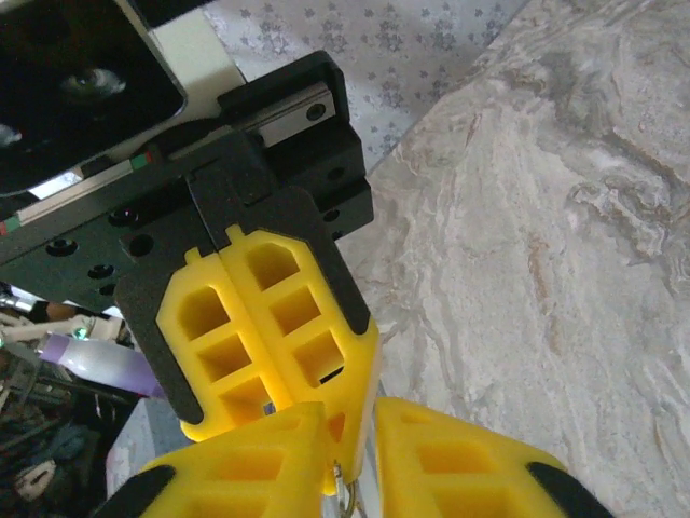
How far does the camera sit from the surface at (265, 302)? Roughly 3.9 in from the viewpoint.
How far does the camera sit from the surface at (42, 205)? Roughly 4.2 in from the viewpoint.
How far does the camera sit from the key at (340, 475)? Roughly 3.8 in from the viewpoint.
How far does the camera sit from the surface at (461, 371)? Roughly 15.5 in from the viewpoint.
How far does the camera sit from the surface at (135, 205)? Roughly 4.1 in from the viewpoint.
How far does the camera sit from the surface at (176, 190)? Roughly 4.2 in from the viewpoint.
